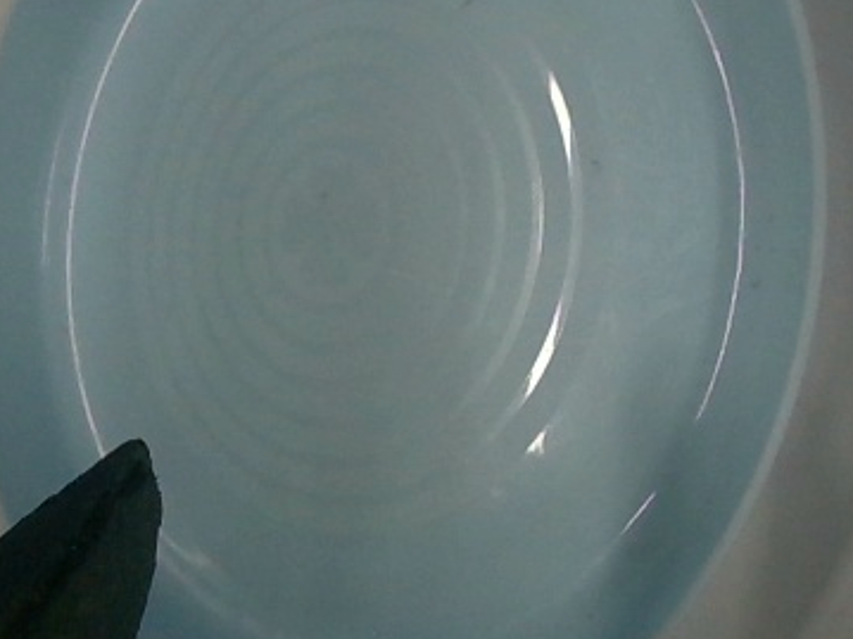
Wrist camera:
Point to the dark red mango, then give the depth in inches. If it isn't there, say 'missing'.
missing
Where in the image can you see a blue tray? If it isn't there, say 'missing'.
(378, 219)
